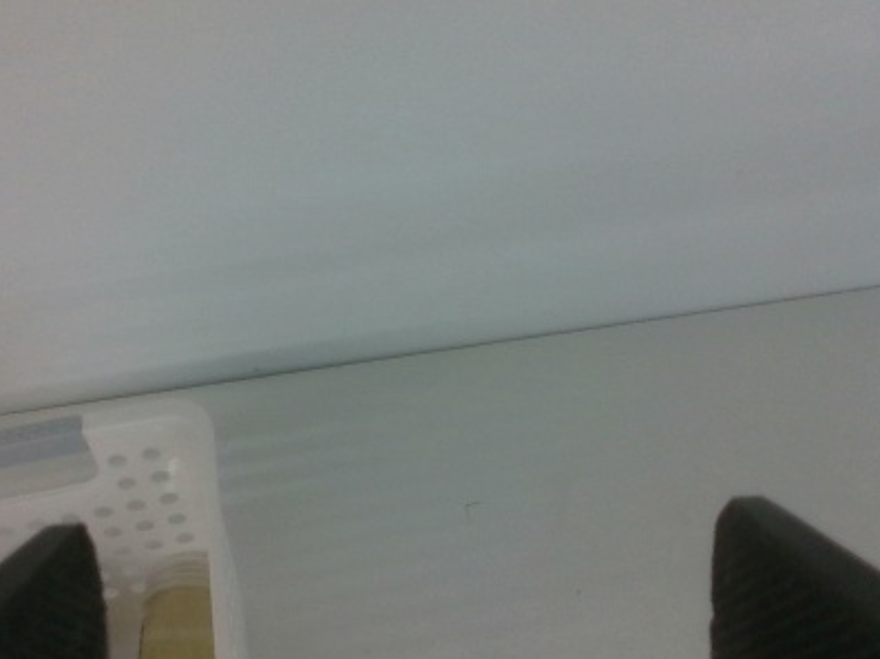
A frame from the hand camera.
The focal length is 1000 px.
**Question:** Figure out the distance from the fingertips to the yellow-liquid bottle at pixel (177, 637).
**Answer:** 387 mm

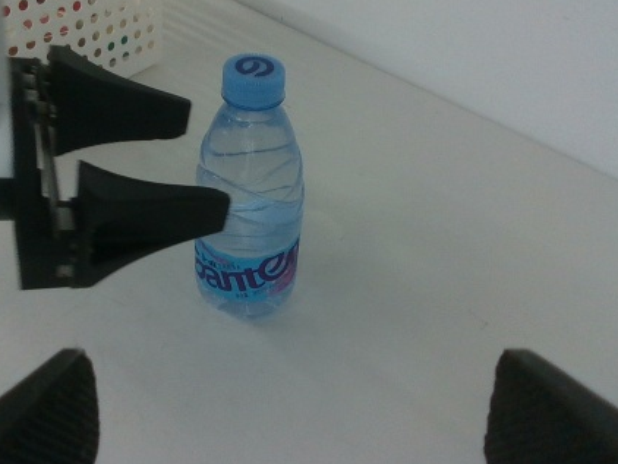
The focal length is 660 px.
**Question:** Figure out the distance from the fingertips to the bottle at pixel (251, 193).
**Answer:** 228 mm

